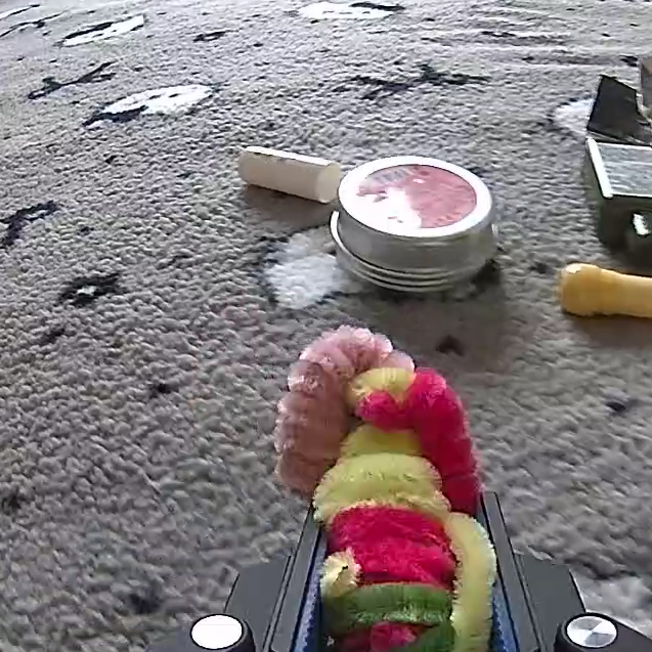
Q1. width check, the tin at (416,221) vs 10 cm: is it wider
(a) Yes
(b) No
A1. (b)

